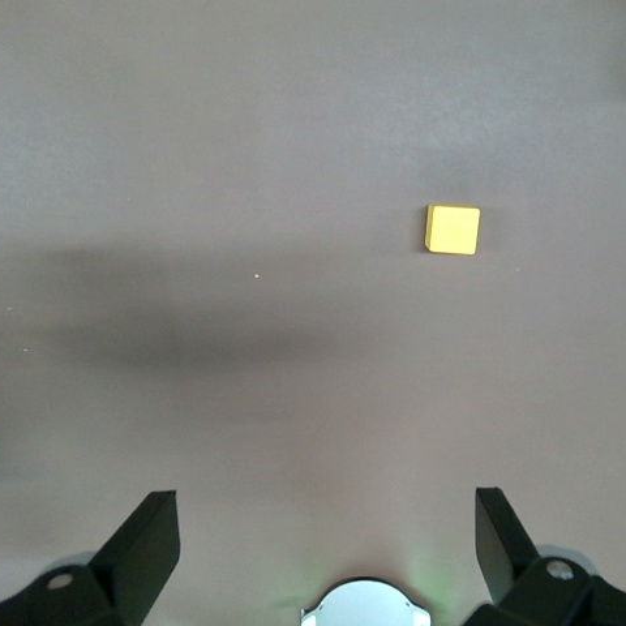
Prompt: Before I do anything, I need to know how wide the yellow block is.
Response: About 2.2 inches

Prompt: How far does the camera sit from the yellow block?
Response: About 21.6 inches

